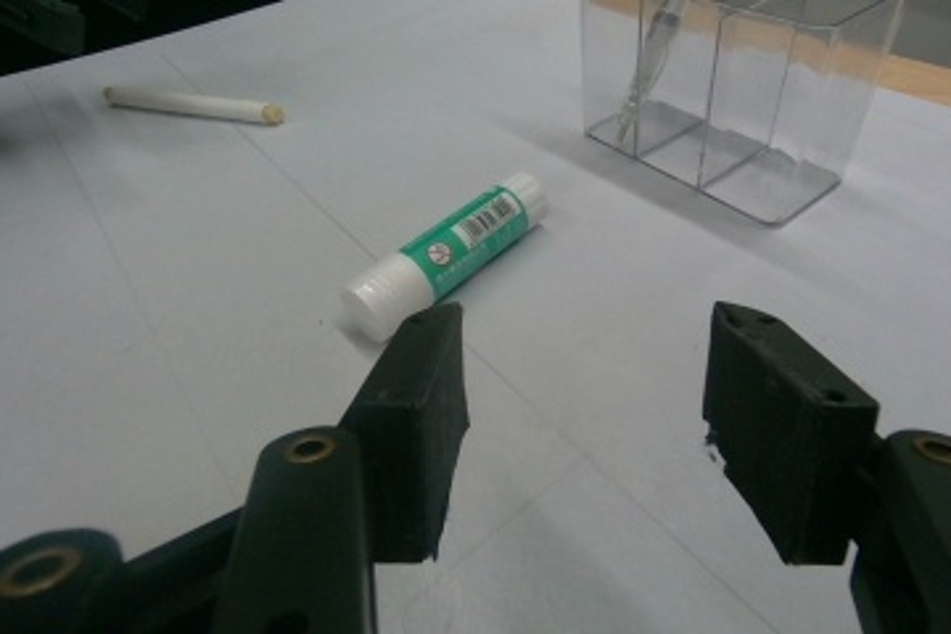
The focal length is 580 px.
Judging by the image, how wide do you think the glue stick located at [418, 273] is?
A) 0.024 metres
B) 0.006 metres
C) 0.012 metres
A) 0.024 metres
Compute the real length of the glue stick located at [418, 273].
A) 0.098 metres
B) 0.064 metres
A) 0.098 metres
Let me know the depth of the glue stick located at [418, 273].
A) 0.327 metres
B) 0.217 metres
B) 0.217 metres
